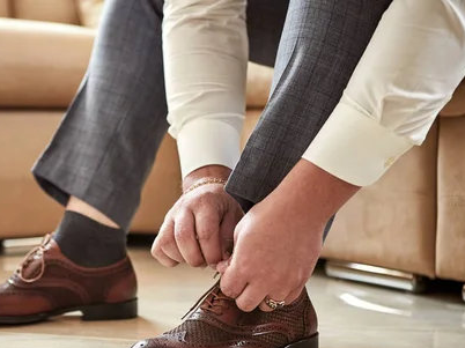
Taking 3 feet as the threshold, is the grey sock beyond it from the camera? yes
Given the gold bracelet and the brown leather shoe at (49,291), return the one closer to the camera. the gold bracelet
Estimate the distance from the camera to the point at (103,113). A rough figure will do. ~6 feet
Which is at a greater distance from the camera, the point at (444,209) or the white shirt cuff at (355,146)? the point at (444,209)
